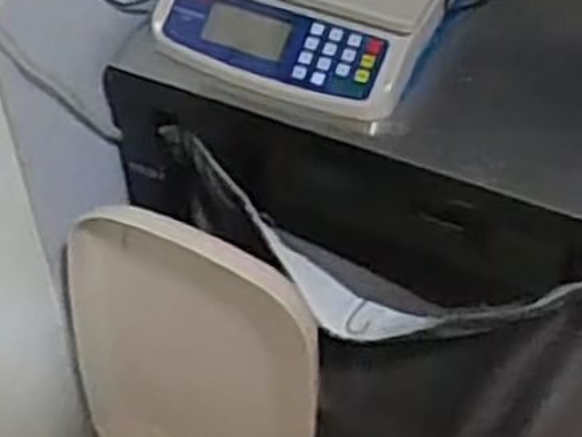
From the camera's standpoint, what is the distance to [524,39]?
2.709ft

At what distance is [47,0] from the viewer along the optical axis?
743 mm

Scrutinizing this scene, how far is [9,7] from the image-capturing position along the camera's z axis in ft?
2.322

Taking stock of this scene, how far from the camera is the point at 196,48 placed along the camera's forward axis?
0.803 metres

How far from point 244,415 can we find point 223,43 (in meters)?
0.353

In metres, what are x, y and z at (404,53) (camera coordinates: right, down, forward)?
(0.088, -0.129, 0.777)

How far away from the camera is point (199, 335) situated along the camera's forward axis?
89.0 centimetres

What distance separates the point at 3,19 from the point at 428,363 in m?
0.534

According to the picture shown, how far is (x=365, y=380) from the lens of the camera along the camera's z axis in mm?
1015

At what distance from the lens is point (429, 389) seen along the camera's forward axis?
101.9cm

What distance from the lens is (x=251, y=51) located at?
0.789 metres

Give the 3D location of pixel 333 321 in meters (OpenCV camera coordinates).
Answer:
(0.035, 0.085, 0.863)

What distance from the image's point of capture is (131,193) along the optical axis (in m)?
0.930

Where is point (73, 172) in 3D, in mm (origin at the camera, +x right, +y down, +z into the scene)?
(-188, -41, 867)
